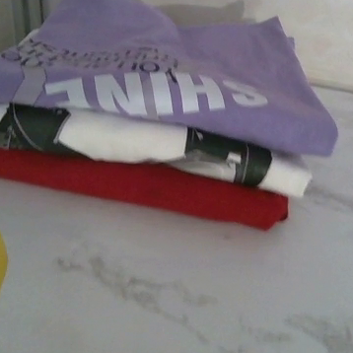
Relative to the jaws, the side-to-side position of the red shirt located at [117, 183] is 0.06 m left.
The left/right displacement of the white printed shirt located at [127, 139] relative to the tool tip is 0.05 m left.
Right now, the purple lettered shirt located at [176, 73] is 0.18 m from the gripper tips.
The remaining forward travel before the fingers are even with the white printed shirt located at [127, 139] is 0.14 m.
